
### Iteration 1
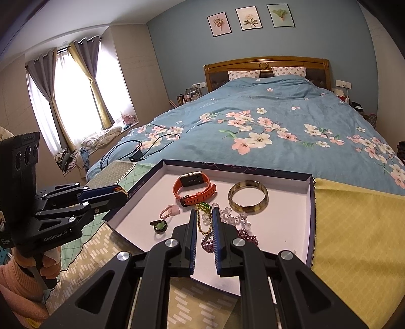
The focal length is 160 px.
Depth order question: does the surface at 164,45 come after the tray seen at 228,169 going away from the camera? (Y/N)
Y
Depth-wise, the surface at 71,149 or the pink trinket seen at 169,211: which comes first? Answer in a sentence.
Between the surface at 71,149 and the pink trinket seen at 169,211, the lens is nearest to the pink trinket seen at 169,211.
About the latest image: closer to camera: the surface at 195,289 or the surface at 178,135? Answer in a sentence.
When the surface at 195,289 and the surface at 178,135 are compared by distance to the camera, the closer is the surface at 195,289.

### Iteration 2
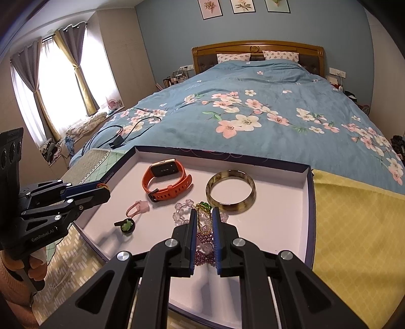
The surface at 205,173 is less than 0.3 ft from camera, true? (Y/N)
N

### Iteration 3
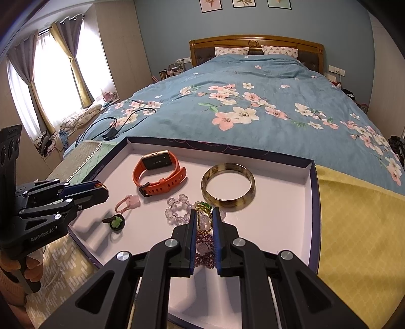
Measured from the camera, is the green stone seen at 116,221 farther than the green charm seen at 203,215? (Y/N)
Y

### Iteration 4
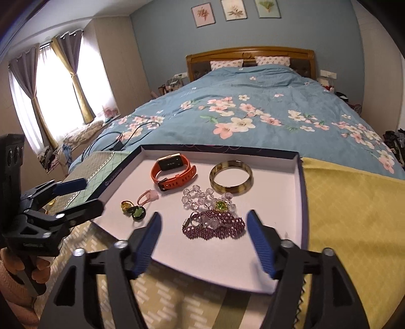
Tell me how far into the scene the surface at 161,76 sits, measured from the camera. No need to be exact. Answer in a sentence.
The surface at 161,76 appears at a camera distance of 7 ft.
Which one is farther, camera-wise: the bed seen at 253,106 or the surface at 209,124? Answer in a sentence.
Comparing the bed seen at 253,106 with the surface at 209,124, the object at greater depth is the bed seen at 253,106.
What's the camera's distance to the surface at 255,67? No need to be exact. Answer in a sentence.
The surface at 255,67 has a depth from the camera of 5 ft.
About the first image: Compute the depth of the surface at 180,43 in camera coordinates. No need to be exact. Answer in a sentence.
The estimated depth of the surface at 180,43 from the camera is 6 ft.
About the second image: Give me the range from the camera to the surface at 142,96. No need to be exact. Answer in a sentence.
By my estimate, the surface at 142,96 is 7 ft from the camera.
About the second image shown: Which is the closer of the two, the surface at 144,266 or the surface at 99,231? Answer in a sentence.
Of the surface at 144,266 and the surface at 99,231, the shallower in depth is the surface at 144,266.
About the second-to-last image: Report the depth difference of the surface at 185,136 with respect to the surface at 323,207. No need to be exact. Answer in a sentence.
The distance from the camera to the surface at 185,136 exceeds that to the surface at 323,207 by 1 ft.
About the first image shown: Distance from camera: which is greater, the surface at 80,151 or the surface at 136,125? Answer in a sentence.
Between the surface at 80,151 and the surface at 136,125, the one lying at greater depth is the surface at 136,125.
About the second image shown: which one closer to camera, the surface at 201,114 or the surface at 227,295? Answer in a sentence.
Out of the surface at 201,114 and the surface at 227,295, closest to the camera is the surface at 227,295.
